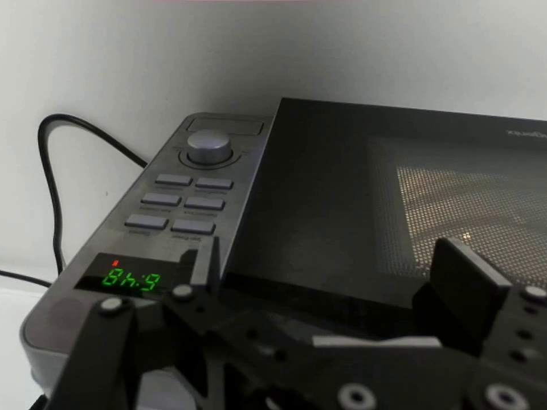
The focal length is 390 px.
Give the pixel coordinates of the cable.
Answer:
(58, 236)

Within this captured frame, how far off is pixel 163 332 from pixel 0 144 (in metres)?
0.416

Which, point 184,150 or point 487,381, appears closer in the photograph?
point 487,381

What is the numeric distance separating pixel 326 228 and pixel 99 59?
0.266 metres

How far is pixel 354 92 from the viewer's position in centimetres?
32.8

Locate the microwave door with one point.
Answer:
(321,187)

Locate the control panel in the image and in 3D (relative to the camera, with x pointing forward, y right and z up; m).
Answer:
(162, 238), at (0.201, -0.059, -0.018)

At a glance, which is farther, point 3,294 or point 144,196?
point 3,294

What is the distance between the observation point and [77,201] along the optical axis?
44.4 cm

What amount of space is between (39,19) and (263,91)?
8.03 inches

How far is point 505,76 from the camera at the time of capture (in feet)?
1.008

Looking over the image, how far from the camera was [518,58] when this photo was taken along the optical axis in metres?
0.299

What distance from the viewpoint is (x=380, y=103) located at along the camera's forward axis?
331mm

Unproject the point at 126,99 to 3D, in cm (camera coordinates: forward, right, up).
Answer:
(35.8, -13.8, 9.9)

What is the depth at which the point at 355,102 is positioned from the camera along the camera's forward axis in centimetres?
33.3

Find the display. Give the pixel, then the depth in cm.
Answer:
(130,279), 17.9 cm

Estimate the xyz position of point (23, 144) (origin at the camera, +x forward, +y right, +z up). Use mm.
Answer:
(405, -270, 65)

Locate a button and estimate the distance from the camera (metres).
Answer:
(194,226), 0.208 metres

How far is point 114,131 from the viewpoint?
0.380 meters

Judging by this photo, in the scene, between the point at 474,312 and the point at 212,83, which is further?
the point at 212,83

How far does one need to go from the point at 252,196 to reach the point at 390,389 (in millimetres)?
165

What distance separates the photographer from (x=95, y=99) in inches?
14.26
